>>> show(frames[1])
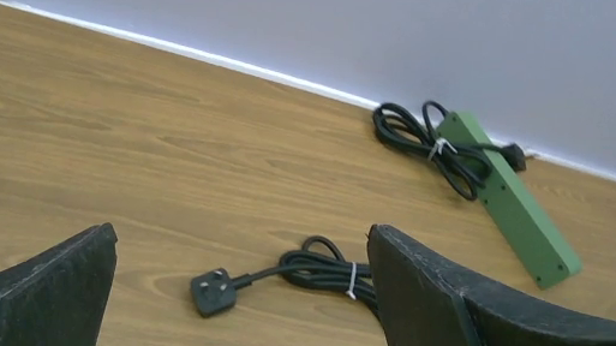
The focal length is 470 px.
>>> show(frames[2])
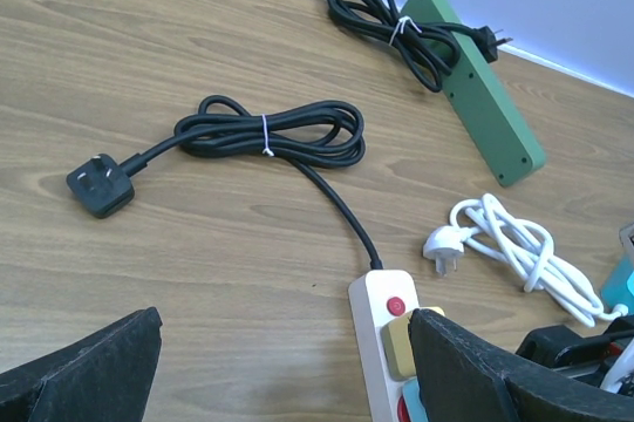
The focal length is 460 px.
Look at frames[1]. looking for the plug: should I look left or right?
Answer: left
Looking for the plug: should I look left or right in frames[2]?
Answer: right
